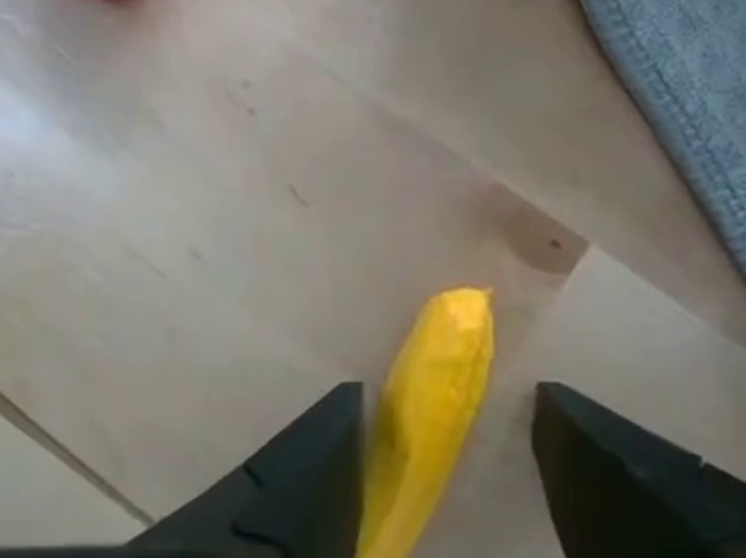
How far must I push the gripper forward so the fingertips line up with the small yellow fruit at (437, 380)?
The small yellow fruit at (437, 380) is 1.3cm ahead.
